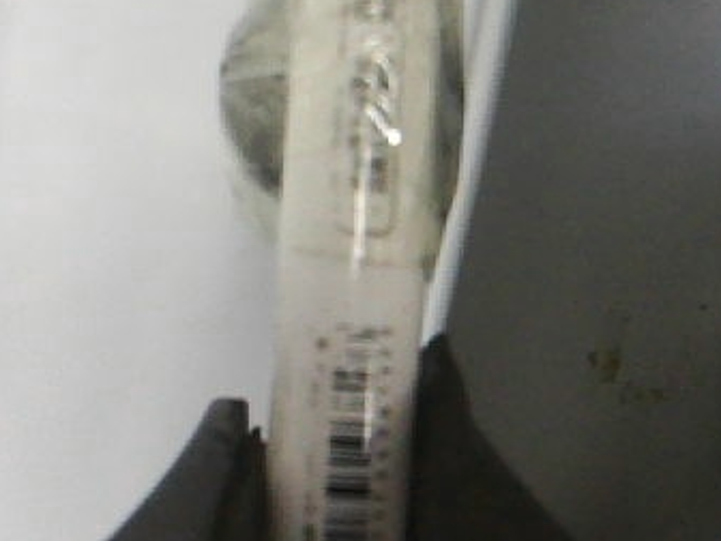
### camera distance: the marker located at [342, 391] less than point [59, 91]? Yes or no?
Yes

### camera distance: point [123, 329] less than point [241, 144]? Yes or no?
No

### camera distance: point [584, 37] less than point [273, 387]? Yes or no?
No

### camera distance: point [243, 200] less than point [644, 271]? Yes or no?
Yes

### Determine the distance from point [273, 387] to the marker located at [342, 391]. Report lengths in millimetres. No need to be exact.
8 mm

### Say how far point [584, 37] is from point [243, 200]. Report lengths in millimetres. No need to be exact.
815 mm

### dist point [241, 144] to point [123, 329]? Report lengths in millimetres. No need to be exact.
176 mm

